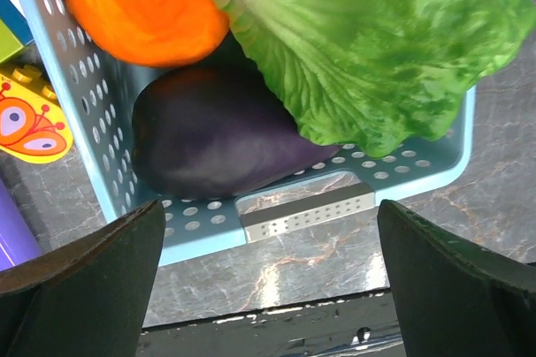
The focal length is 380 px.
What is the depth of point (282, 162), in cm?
21.6
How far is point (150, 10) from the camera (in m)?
0.179
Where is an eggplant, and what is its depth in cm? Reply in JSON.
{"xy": [221, 144], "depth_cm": 19.9}
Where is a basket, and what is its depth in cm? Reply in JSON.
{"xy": [99, 84], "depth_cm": 20.6}
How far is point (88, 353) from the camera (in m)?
0.088
